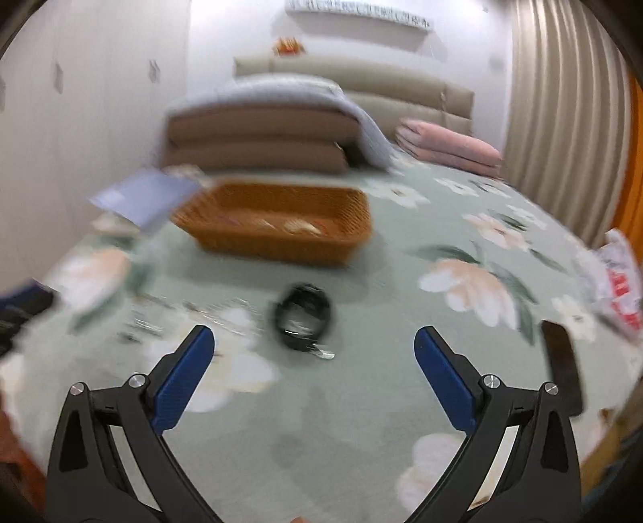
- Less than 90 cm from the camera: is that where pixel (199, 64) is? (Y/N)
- N
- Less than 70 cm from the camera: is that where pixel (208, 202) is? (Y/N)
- Y
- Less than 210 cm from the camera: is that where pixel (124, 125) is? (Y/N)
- Y
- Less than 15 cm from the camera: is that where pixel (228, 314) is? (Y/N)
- N
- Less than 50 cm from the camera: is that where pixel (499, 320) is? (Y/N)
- Y
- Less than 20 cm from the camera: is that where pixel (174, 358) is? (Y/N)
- Y
